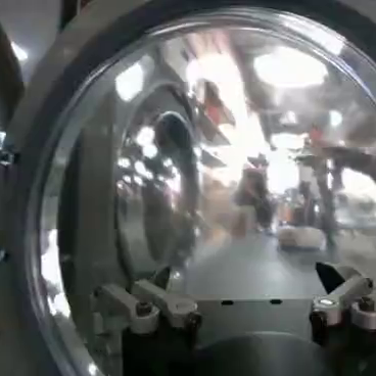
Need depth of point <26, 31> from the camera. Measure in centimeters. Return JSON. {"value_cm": 45.4}
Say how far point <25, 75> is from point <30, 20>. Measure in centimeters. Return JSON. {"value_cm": 7.0}
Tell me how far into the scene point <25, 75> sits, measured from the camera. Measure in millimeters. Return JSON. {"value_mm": 456}
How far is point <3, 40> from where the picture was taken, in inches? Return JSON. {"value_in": 16.7}
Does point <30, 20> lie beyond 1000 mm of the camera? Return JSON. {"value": false}
